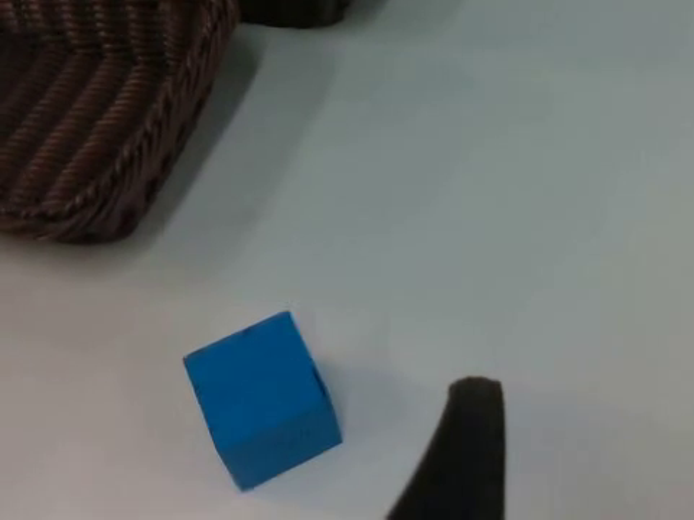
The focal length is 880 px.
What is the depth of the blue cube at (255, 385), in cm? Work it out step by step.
Real size ≈ 6.4 cm
Edge pixels: (233, 335), (292, 466)
Size in pixels = √((292 - 233)² + (466 - 335)²) = 144 px
Depth = focal length · real size / size in pixels = 880 · 6.4 / 144 = 39.1 cm
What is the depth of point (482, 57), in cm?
57.3
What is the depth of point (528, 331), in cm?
44.1
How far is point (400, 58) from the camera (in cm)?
57.4
